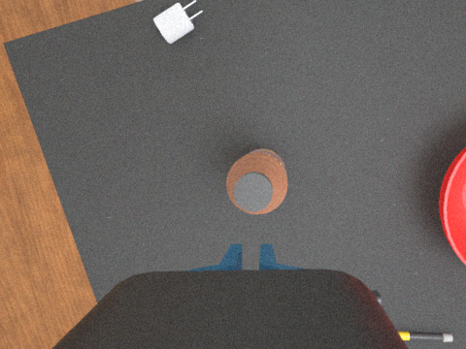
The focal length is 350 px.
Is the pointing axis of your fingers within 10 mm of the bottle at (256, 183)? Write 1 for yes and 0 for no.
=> 0
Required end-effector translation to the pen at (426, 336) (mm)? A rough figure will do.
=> 201 mm to the right, 191 mm down and 237 mm forward from the fingertips.
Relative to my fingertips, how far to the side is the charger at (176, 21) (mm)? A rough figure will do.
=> Roughly 92 mm to the left for the charger at (176, 21).
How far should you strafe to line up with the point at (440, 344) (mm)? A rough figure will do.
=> 223 mm to the right to line up with the point at (440, 344).
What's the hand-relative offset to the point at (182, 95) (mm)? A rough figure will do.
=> Move 94 mm to the left, 103 mm up and 256 mm forward.
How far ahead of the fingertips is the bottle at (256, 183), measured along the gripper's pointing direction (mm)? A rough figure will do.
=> Still 103 mm.
